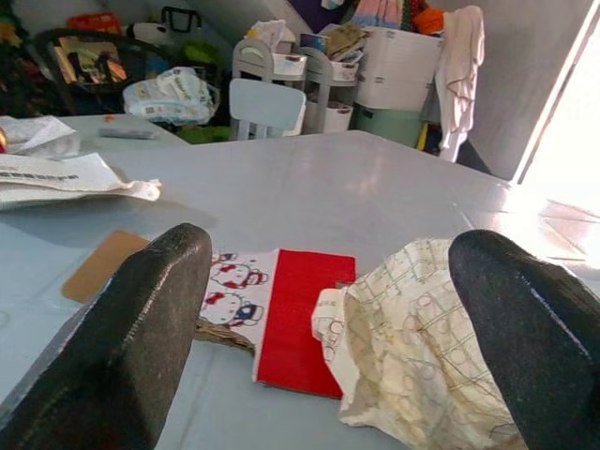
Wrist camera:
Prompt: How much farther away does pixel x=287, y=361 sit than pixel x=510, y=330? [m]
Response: 0.113

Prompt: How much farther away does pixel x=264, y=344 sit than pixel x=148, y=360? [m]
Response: 0.132

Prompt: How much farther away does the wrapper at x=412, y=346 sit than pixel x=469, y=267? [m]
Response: 0.083

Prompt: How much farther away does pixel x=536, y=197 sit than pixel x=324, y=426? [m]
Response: 0.368

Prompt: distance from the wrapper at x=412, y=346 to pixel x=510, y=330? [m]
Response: 0.108

